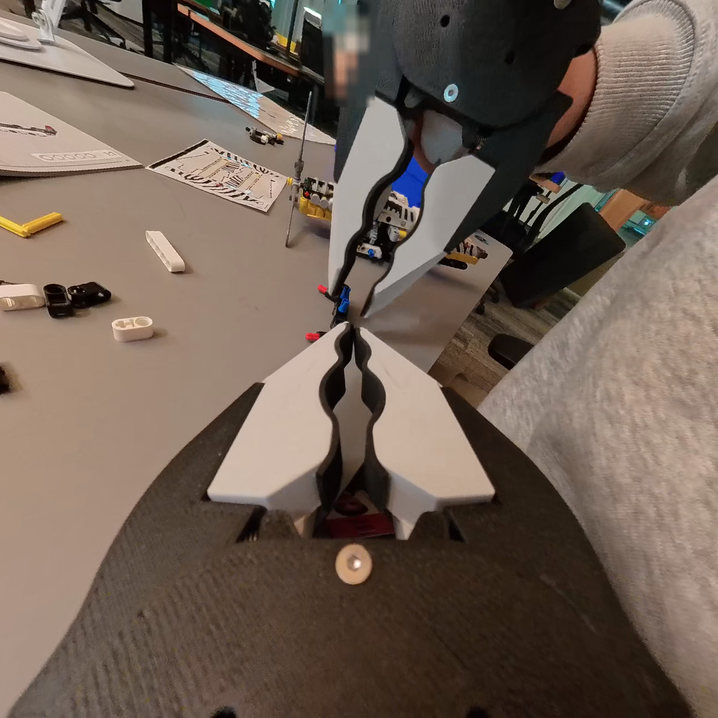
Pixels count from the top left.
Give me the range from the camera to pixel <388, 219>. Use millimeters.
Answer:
299 millimetres
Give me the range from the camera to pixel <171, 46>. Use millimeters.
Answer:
3359 millimetres
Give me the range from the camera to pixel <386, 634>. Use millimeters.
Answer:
43 millimetres
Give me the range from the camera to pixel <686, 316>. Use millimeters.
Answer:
106 millimetres
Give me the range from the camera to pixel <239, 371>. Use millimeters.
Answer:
155 millimetres
